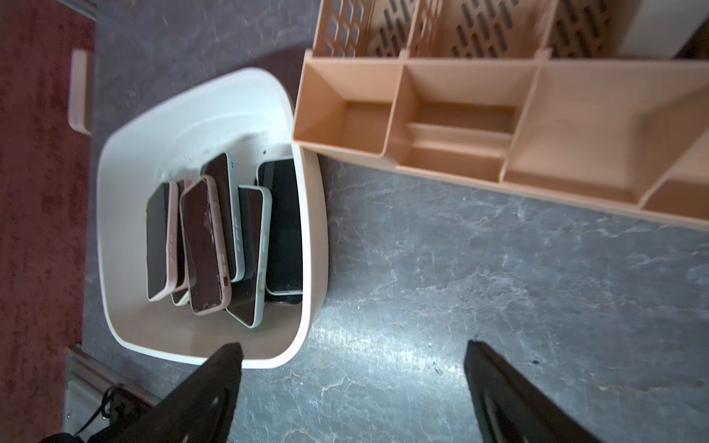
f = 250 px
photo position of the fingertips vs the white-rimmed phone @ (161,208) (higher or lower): lower
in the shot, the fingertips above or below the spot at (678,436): above
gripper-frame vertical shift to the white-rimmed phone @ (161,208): down by 6 cm
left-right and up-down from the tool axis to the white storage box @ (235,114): left by 15 cm, up by 6 cm
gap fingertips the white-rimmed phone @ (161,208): 39 cm
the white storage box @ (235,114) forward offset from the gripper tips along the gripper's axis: 28 cm
